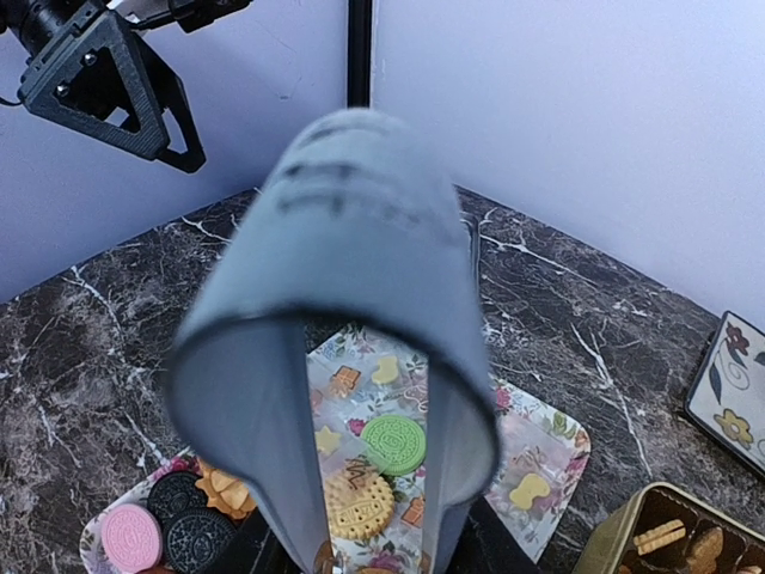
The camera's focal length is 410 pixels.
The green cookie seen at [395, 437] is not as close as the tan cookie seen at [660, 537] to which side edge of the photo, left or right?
Right
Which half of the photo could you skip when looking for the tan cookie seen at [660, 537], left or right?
Left
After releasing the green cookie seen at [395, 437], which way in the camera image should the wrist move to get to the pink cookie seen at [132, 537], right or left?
Left
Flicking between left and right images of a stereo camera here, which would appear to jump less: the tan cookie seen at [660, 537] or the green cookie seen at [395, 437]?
The green cookie
